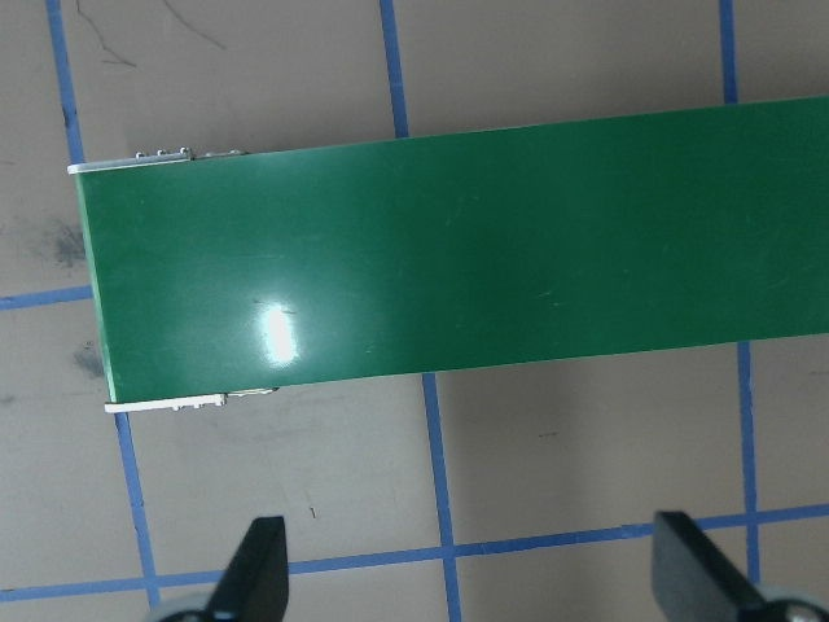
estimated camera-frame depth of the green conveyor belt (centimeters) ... 38.0
